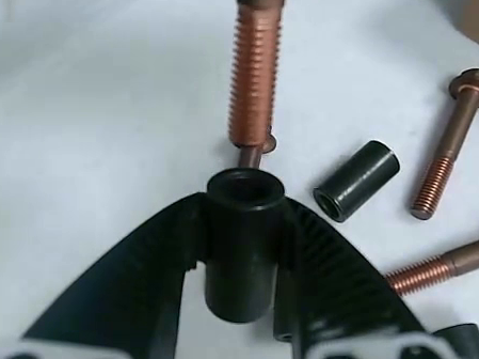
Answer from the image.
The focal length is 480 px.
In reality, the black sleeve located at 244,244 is 19 mm wide.
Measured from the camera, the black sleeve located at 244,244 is 113 mm away.
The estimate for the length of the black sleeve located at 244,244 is 39 mm.
